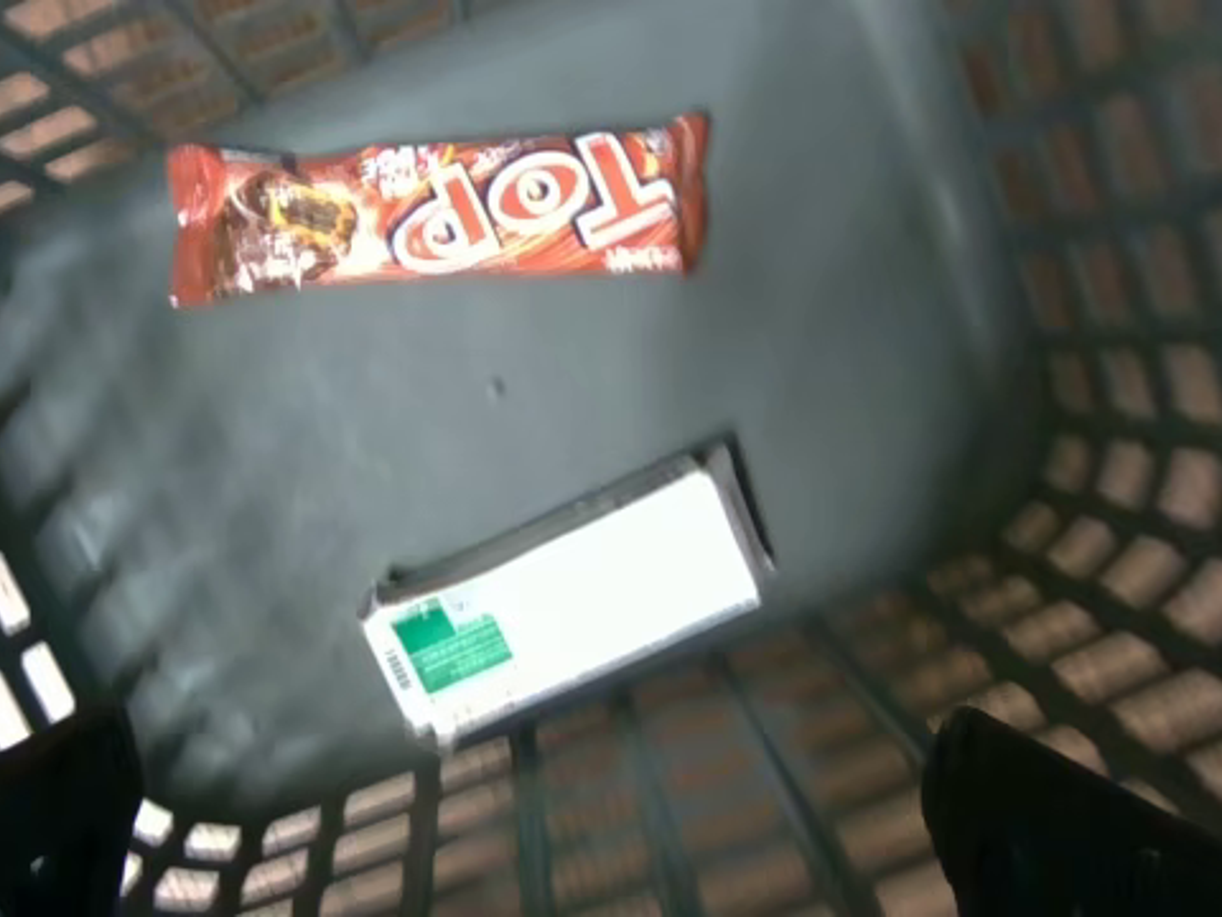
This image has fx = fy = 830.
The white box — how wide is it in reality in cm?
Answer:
Close to 5.4 centimeters.
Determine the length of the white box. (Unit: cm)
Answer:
Around 13.0 centimeters, longest side.
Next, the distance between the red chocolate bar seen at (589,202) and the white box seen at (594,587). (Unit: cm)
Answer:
The distance is about 12.6 centimeters.
